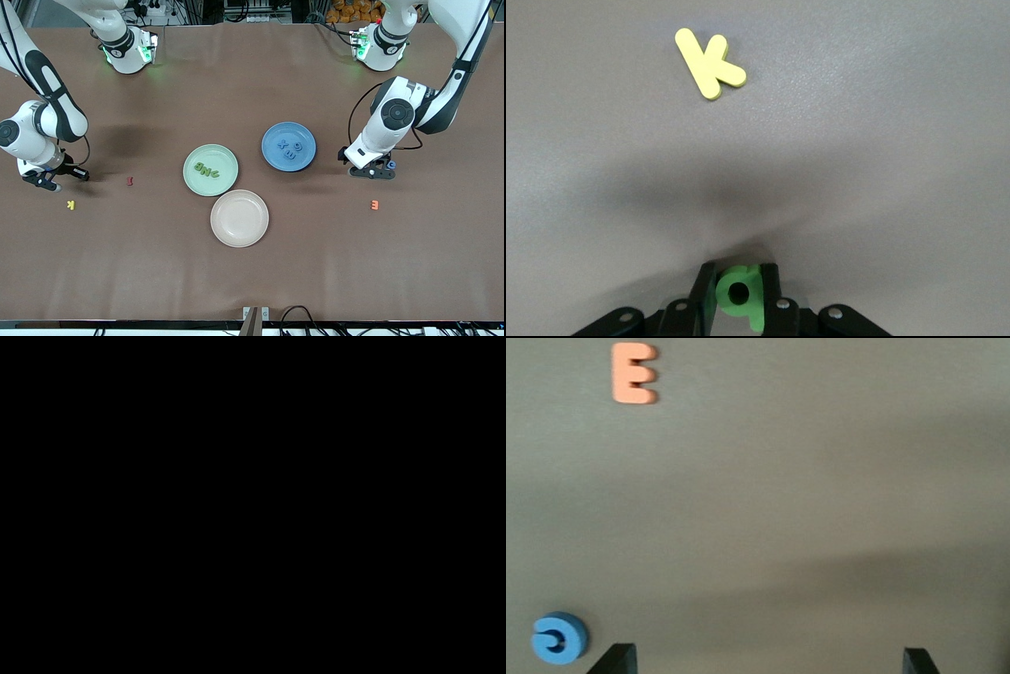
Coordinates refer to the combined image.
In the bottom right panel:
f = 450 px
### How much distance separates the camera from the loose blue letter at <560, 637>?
approx. 278 millimeters

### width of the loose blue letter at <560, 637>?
approx. 34 millimeters

